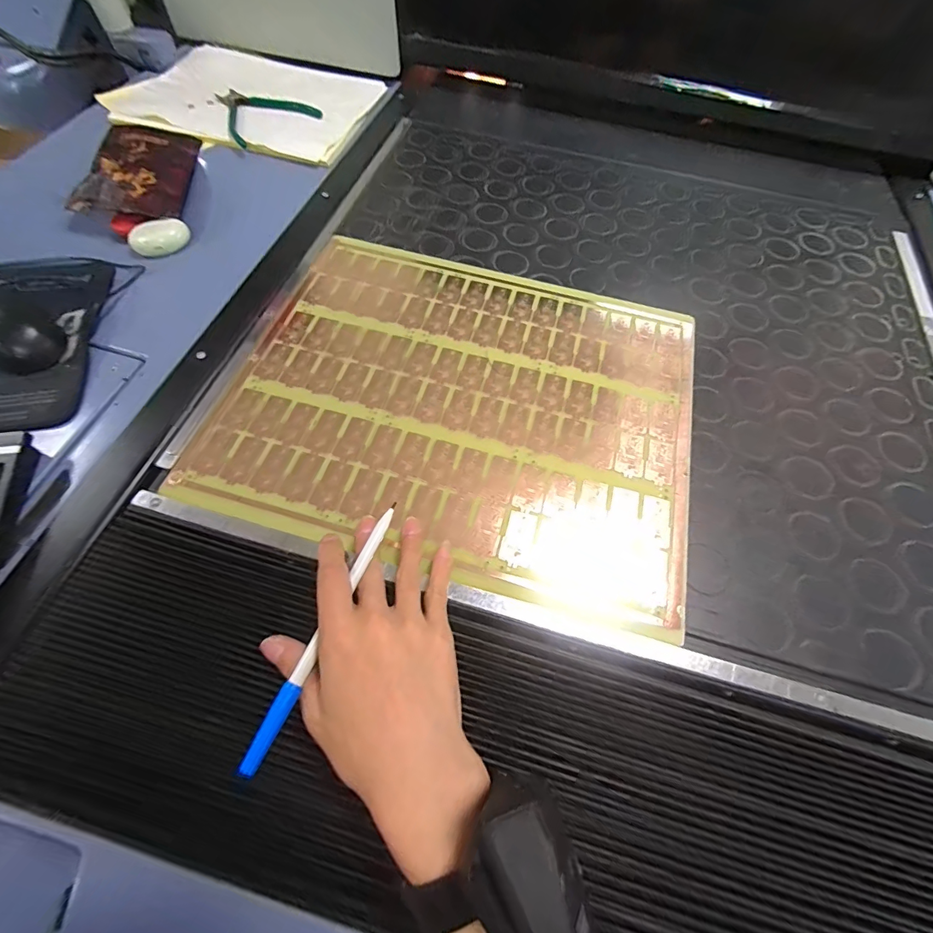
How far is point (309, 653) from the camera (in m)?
0.277
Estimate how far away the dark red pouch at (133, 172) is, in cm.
54.0
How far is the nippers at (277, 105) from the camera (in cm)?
59.9
